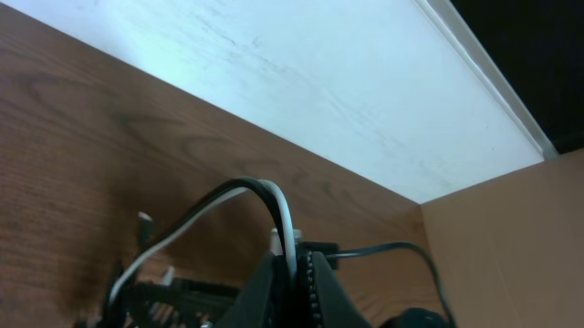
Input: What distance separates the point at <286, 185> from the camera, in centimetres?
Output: 60.2 cm
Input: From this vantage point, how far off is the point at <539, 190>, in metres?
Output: 0.749 m
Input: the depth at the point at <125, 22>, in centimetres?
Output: 40.9 cm
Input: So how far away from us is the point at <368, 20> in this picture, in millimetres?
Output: 419 mm
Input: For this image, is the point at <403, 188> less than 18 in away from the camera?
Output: no
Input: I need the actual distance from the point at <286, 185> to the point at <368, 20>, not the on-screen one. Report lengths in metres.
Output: 0.330 m
